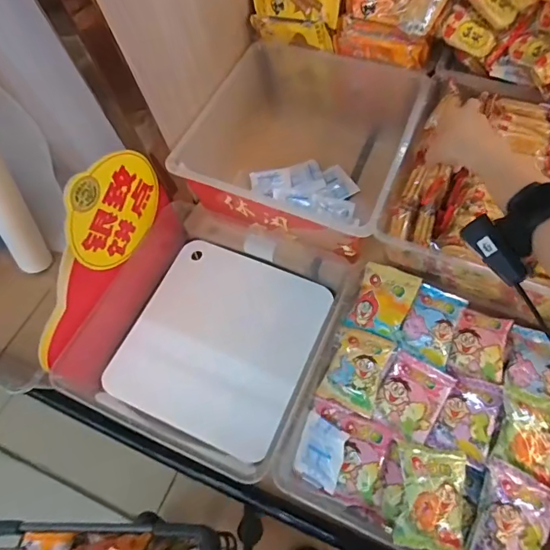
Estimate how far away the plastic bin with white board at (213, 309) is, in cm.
60.3
